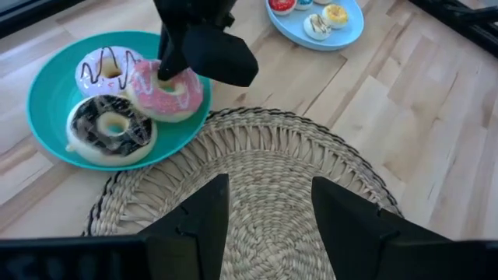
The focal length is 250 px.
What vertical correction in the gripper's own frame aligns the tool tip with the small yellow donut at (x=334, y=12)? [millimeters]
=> It's 120 mm up in the gripper's frame.
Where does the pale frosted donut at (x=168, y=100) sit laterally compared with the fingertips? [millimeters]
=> Should be 104 mm to the left.
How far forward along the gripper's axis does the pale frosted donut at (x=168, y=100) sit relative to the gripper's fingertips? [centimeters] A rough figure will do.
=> 19 cm or so.
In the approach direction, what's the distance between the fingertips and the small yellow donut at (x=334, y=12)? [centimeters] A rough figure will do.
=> Something like 39 cm.
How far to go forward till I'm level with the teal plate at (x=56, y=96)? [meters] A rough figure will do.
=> Approximately 0.20 m.
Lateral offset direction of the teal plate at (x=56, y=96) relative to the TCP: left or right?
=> Left, judging by the image.
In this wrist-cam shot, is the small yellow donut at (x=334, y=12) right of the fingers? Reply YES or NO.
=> YES.
